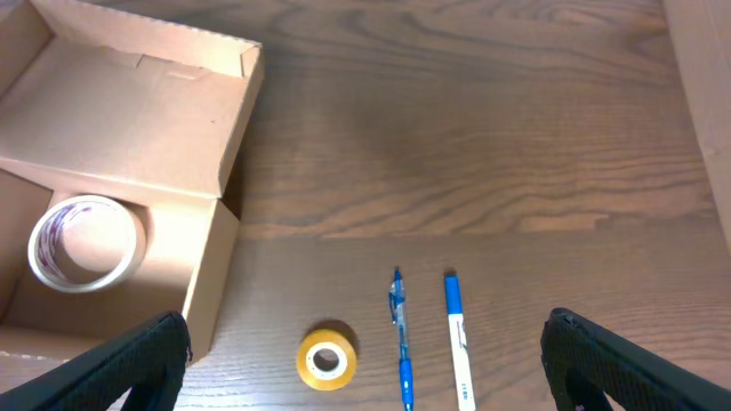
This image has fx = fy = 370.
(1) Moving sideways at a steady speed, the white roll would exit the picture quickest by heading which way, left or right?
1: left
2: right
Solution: 1
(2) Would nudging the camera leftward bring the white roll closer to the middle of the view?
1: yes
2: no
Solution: 1
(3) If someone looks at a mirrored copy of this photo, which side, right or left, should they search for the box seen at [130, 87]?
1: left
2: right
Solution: 2
